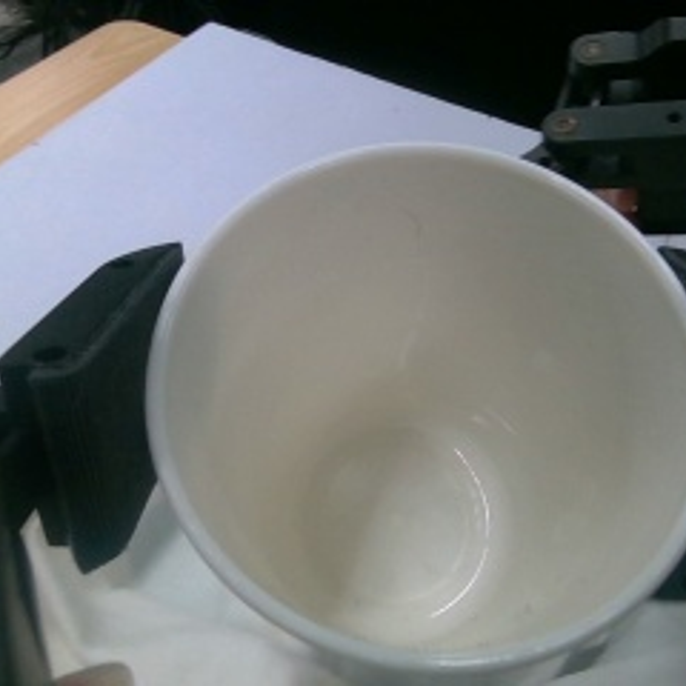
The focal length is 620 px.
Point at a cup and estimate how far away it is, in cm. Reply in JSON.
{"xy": [427, 415], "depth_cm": 13.2}
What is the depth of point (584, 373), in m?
0.104
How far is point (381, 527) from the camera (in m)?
0.127
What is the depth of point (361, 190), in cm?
10.2
